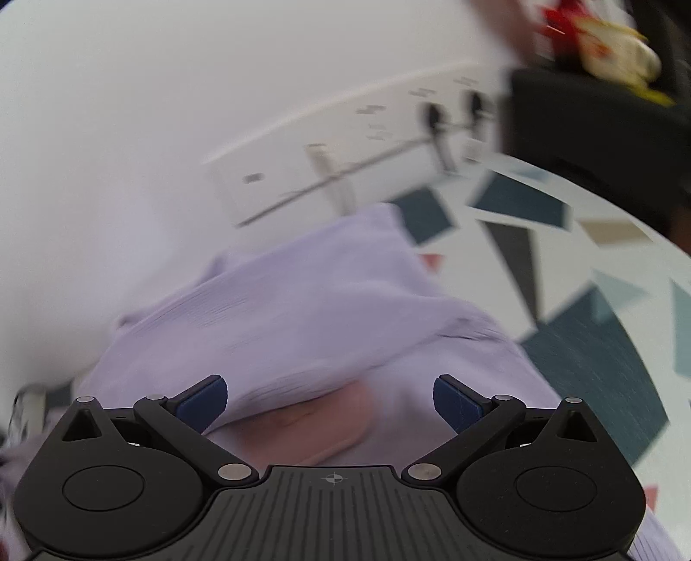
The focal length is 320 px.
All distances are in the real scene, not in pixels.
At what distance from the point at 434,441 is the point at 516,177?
1.219 feet

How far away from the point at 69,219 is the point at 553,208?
23.11 inches

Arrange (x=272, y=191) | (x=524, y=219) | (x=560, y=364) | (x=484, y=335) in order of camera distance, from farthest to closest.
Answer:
(x=272, y=191), (x=524, y=219), (x=484, y=335), (x=560, y=364)

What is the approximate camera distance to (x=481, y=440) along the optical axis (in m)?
0.07

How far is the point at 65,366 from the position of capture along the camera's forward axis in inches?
15.69

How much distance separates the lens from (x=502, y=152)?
0.45 meters

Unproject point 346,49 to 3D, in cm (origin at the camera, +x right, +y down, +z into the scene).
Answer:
(1.8, -29.9, 29.7)

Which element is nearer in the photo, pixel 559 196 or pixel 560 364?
pixel 560 364

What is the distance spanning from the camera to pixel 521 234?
0.30 m

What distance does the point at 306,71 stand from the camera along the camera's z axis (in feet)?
0.99

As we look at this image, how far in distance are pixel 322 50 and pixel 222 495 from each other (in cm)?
40.6

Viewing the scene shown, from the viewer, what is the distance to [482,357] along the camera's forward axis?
0.725ft

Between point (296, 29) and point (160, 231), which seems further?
point (160, 231)

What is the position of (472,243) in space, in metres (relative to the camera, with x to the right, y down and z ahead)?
(0.147, -0.062, 0.314)

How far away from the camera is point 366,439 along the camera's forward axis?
20.7 cm

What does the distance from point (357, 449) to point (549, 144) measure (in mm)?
459

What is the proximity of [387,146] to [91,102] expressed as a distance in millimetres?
375

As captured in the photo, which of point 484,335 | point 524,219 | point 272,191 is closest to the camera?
point 484,335

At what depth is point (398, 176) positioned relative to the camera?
0.42m

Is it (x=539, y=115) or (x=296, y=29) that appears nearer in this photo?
(x=296, y=29)

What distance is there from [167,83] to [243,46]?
92mm

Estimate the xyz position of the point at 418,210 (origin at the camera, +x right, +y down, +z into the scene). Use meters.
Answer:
(0.109, -0.116, 0.386)

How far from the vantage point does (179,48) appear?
239 millimetres
